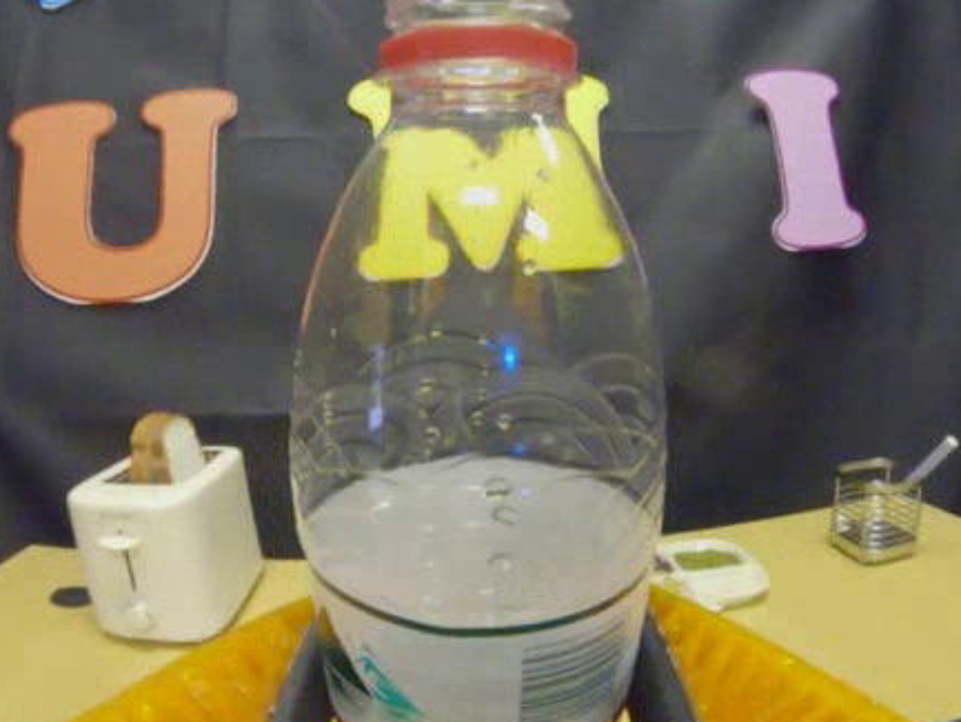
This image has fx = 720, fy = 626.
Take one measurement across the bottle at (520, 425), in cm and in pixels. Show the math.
Real span: about 5.7 cm
Edge pixels: (291, 425), (664, 425)
Span in the image = 664 - 291 = 373 px
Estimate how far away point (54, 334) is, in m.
0.77
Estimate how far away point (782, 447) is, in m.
0.89
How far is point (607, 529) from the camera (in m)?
0.10
